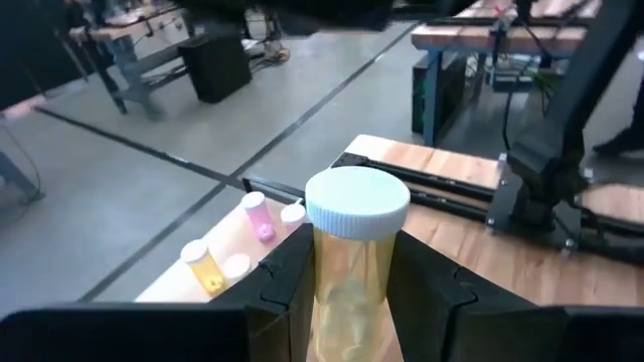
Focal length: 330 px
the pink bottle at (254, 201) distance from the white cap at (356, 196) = 29.7 centimetres
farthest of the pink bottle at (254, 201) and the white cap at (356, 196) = the pink bottle
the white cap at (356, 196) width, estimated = 2.7 centimetres
